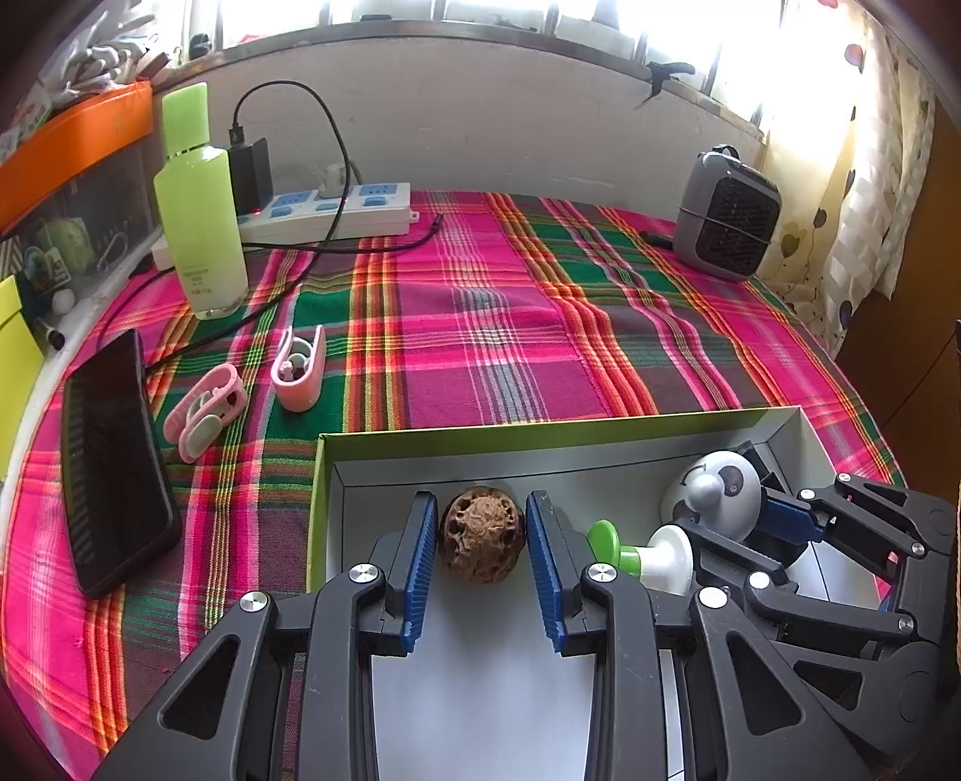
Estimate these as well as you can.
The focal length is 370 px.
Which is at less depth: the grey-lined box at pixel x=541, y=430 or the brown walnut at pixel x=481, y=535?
The brown walnut

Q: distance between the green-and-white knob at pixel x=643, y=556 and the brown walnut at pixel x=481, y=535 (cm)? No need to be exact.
5 cm

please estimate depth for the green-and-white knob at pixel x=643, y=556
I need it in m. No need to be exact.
0.11 m

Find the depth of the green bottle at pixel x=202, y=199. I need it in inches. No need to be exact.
5 in

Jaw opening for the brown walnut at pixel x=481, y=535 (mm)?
26 mm

